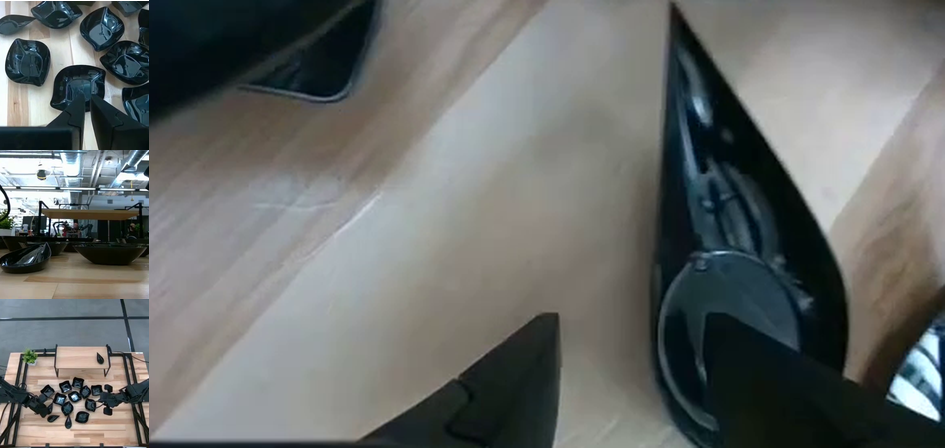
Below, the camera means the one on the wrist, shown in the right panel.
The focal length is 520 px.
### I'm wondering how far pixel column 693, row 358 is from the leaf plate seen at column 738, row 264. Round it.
2 centimeters

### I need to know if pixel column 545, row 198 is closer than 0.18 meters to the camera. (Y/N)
Y

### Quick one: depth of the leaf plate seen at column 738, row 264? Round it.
11 centimeters

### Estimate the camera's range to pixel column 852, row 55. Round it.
13 centimeters

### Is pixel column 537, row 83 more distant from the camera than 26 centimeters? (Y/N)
N

